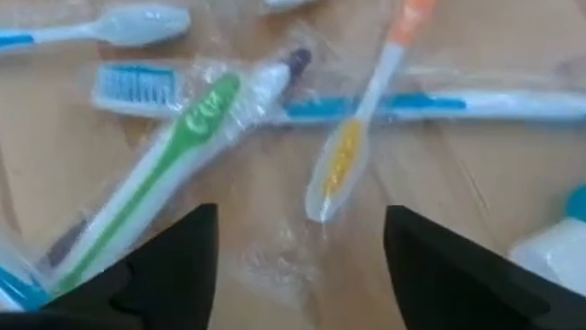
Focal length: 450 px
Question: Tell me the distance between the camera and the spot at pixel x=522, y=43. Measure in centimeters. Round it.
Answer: 17 cm.

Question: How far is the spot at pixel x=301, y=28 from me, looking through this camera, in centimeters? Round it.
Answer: 17 cm.

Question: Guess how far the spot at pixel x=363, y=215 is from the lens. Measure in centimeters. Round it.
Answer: 15 cm.

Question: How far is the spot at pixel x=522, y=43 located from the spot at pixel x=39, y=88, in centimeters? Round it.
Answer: 18 cm.

